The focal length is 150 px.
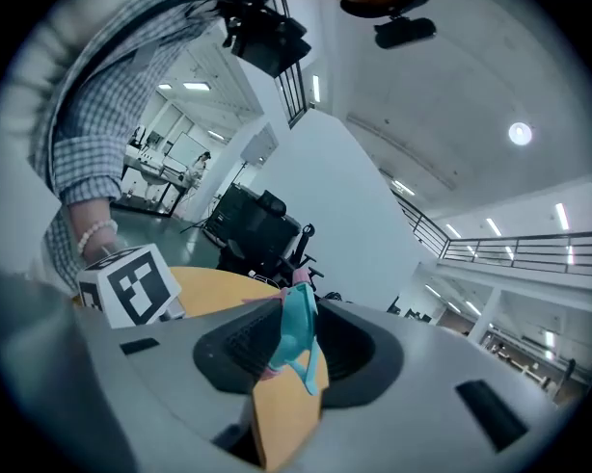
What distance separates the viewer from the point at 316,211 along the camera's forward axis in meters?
2.814

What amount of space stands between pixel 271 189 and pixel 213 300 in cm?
284.4

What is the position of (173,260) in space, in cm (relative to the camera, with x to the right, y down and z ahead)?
(-150.1, 30.8, 146.0)

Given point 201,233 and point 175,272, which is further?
point 201,233

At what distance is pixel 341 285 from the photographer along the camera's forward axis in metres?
2.796

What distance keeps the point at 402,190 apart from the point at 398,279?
10.801 ft

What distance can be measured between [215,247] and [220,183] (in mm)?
1244

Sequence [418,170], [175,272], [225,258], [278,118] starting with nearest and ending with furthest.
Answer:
[175,272]
[225,258]
[278,118]
[418,170]

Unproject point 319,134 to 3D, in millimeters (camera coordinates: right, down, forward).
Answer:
(546, -2365, 2900)

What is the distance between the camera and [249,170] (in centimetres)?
341.9

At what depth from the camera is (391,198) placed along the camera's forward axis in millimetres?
2741

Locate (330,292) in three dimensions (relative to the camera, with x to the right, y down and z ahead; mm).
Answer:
(689, 1136, 2804)

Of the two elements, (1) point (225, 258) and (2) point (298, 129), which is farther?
(2) point (298, 129)

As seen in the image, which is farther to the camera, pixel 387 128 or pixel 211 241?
pixel 387 128

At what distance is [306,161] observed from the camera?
2.893 metres

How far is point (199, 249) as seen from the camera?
2.030 m

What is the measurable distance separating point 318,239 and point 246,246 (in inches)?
61.57

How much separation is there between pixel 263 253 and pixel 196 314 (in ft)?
5.117

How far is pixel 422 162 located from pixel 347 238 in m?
3.676

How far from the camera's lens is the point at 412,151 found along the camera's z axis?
10.558ft

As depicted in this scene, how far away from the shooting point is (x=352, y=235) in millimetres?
2772

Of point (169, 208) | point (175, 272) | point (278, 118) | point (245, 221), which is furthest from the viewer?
point (278, 118)

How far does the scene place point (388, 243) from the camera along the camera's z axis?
108.21 inches
